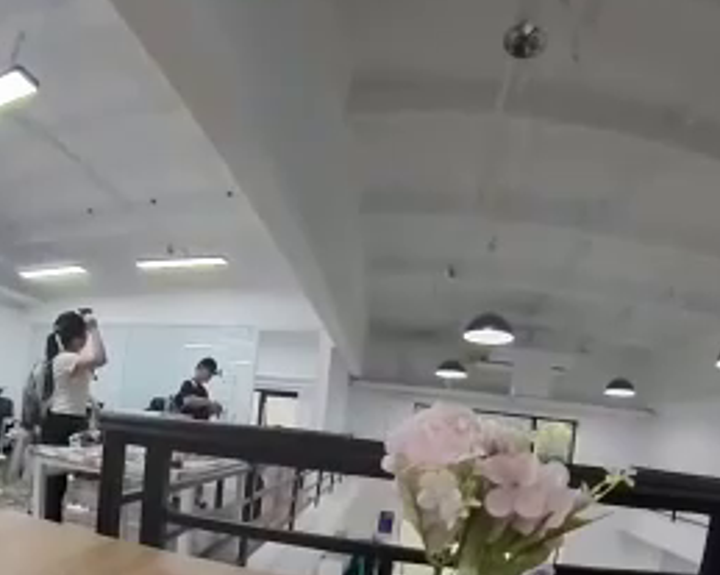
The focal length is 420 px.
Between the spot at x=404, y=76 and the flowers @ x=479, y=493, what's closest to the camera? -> the flowers @ x=479, y=493
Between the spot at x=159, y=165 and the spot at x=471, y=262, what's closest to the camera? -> the spot at x=159, y=165
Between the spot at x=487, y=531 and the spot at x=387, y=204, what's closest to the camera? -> the spot at x=487, y=531
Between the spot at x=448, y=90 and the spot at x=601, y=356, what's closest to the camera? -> the spot at x=448, y=90
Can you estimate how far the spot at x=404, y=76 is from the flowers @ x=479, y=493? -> about 338 centimeters
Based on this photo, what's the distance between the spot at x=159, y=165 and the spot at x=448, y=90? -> about 272 centimeters
